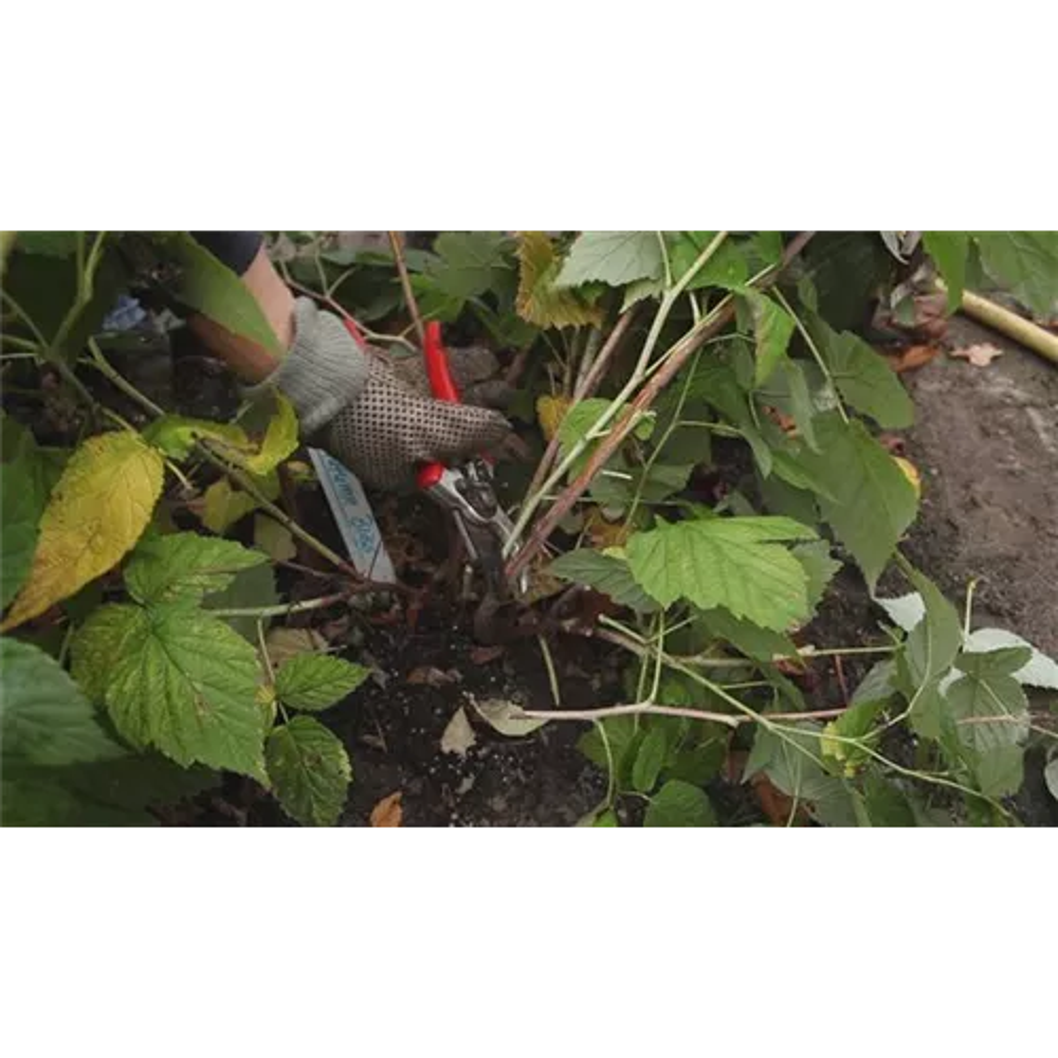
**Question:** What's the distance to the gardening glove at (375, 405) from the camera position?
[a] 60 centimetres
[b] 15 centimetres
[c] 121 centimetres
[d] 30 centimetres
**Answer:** c

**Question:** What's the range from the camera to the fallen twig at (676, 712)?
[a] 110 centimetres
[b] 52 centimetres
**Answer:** a

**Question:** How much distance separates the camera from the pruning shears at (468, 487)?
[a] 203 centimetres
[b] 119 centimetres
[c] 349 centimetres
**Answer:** b

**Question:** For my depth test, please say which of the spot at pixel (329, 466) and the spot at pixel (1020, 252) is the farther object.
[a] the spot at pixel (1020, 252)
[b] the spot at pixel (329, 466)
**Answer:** b

